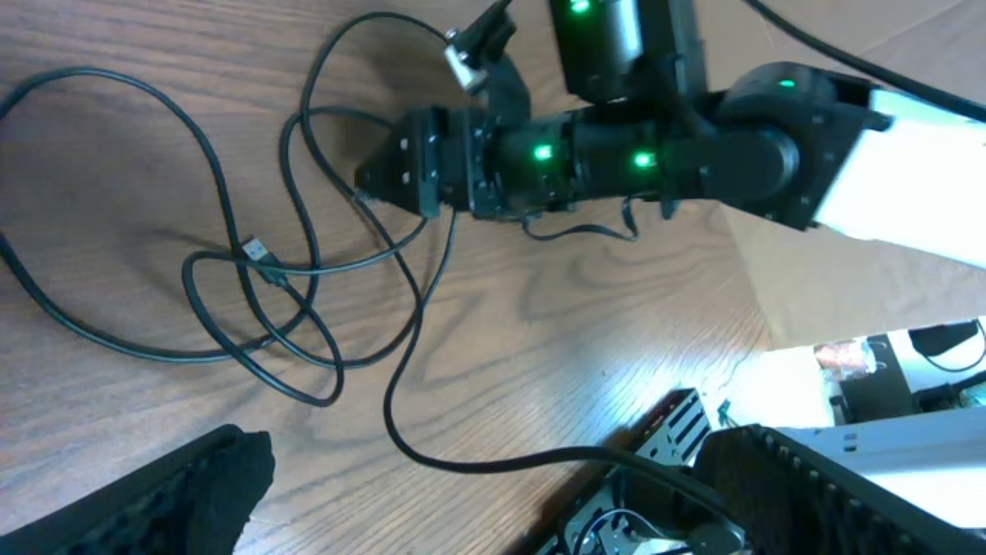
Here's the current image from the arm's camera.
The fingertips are 25.8 cm off the table.
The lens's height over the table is 33.5 cm.
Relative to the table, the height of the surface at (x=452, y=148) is 12.5 cm.
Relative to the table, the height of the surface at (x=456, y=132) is 12.9 cm.
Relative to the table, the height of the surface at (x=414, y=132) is 11.6 cm.
